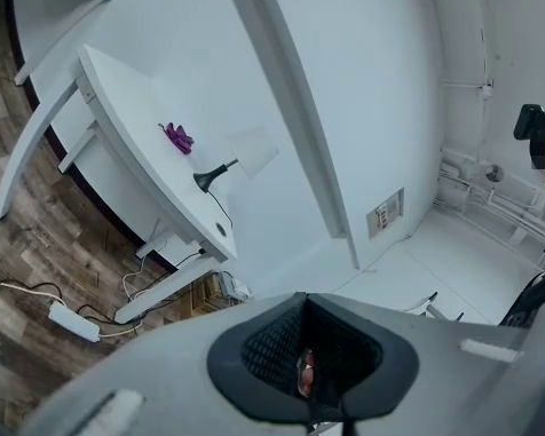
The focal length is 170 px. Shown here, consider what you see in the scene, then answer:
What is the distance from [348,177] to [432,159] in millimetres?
1304

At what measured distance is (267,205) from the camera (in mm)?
1229

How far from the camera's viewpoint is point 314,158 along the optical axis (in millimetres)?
1146

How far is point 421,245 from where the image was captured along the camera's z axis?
1734mm

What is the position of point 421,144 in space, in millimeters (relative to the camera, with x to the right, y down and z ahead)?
(1438, -722, 1226)

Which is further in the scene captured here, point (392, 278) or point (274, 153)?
point (392, 278)

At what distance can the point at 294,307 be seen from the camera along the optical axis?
92mm

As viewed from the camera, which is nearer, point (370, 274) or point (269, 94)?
point (269, 94)

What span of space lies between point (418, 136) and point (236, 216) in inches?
69.11

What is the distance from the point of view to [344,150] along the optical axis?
3.350 feet

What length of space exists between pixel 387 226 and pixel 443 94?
1.608m

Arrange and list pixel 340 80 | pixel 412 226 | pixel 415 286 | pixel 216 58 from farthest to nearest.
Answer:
pixel 412 226 > pixel 415 286 > pixel 340 80 > pixel 216 58

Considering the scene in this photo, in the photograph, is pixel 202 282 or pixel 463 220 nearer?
pixel 202 282

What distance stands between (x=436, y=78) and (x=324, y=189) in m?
1.609

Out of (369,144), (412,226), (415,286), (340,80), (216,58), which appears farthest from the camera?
(412,226)

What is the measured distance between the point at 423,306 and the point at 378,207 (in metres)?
1.145

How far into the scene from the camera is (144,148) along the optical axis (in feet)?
1.308

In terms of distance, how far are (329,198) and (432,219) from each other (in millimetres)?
1869

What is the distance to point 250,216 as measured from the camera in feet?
4.056

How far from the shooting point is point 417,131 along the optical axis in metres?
1.126

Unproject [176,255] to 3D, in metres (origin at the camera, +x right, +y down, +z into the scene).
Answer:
(-0.709, 0.279, 1.227)

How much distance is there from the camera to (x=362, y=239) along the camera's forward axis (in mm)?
1587

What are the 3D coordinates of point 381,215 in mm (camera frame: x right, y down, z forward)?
(1120, -15, 1564)
